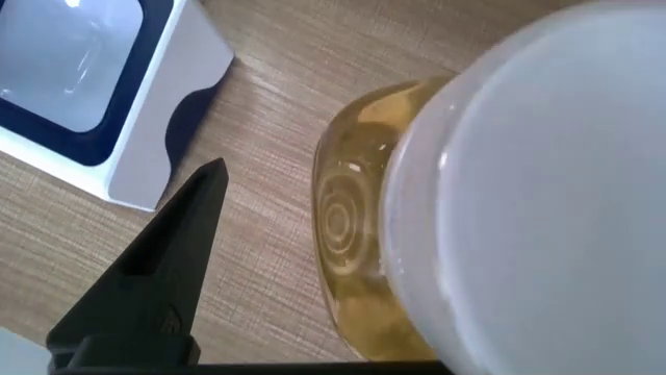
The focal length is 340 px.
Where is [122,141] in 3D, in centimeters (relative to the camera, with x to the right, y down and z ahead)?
(-9.3, -1.9, 14.9)

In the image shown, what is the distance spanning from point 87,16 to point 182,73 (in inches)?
1.68

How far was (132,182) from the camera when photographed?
0.541 ft

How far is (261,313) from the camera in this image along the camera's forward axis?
0.192 metres

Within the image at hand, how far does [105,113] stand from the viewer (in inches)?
5.78

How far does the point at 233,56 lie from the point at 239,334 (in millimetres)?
163

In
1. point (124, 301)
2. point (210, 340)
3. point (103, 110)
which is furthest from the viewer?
point (210, 340)

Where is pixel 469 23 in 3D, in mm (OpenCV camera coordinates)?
(88, -102, 215)

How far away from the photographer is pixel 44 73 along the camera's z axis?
0.148 meters

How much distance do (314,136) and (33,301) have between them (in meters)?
0.187

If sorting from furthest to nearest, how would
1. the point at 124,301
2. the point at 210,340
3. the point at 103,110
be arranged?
the point at 210,340
the point at 103,110
the point at 124,301

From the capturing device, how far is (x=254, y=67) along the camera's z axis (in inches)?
8.30

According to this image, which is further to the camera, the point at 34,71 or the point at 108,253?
the point at 108,253

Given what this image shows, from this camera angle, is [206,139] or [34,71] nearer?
[34,71]

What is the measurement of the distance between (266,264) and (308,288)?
0.090 feet

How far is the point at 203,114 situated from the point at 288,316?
0.128 m

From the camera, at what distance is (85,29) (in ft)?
0.484

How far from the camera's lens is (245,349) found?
0.620 feet

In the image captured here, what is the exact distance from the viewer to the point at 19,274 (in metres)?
0.193

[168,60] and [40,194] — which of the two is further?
[40,194]

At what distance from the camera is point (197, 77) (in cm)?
18.0

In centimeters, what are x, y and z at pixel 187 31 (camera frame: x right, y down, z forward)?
(-6.7, -7.0, 15.7)

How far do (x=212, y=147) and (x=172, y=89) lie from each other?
4.6 centimetres
